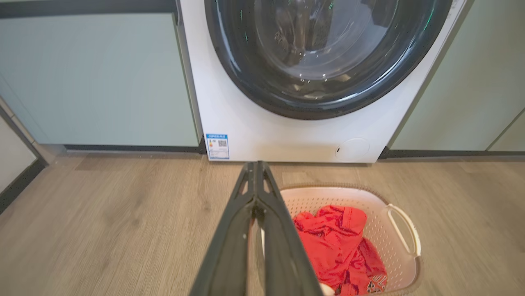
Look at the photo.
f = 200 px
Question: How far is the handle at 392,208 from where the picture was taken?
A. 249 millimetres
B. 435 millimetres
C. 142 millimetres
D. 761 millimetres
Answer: B

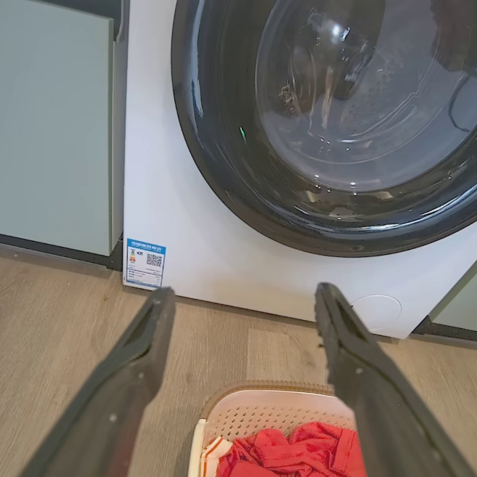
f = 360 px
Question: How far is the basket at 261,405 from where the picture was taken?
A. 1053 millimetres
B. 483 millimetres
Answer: B

